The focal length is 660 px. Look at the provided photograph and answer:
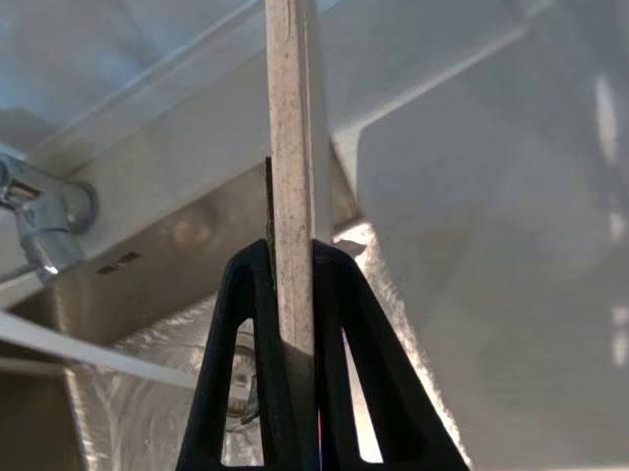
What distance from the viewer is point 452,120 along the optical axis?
51.1 centimetres

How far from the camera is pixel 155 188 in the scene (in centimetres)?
60.8

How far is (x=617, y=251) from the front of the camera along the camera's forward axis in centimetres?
44.7

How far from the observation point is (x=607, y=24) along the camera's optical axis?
0.498 meters

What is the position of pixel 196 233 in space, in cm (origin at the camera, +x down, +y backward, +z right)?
(-0.2, -63.3, -11.3)

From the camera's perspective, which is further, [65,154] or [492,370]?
[65,154]

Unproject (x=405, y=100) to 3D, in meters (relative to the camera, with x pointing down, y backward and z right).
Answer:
(-0.102, -0.531, 0.068)

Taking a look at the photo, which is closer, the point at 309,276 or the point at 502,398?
the point at 309,276

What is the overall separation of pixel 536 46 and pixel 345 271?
0.428 m

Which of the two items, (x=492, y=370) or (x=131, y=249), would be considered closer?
(x=492, y=370)

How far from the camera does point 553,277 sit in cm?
45.3

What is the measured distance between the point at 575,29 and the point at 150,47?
31.0 cm

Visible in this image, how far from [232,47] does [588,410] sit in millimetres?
376

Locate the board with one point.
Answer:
(294, 118)

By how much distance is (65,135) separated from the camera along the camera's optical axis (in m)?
0.584

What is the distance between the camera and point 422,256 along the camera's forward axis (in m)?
0.490

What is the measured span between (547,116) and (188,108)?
0.982 ft

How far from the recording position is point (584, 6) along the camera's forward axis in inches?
19.96
